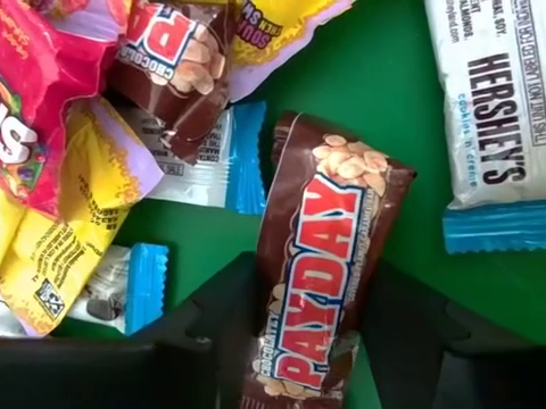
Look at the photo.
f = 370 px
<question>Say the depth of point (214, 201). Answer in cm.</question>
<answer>Roughly 11.4 centimeters from the viewpoint.</answer>
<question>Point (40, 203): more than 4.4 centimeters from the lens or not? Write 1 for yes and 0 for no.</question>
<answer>1</answer>
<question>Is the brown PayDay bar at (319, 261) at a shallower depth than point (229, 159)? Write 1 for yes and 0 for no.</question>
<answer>1</answer>
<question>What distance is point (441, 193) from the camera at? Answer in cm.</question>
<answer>It's 10.3 centimeters away.</answer>
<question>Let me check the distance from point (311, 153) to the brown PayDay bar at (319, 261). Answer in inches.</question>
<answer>About 1.0 inches.</answer>
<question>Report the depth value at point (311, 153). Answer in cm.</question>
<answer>Somewhere near 8.7 centimeters.</answer>
